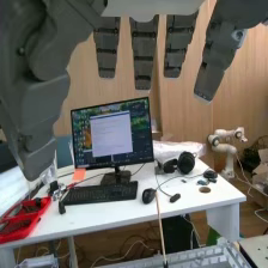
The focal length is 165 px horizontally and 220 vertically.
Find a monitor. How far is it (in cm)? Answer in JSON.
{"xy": [112, 134], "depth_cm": 108.1}
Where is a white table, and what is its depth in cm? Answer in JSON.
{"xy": [108, 214], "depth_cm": 79.5}
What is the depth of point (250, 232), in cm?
167.4
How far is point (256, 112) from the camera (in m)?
2.717
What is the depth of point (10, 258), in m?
0.755
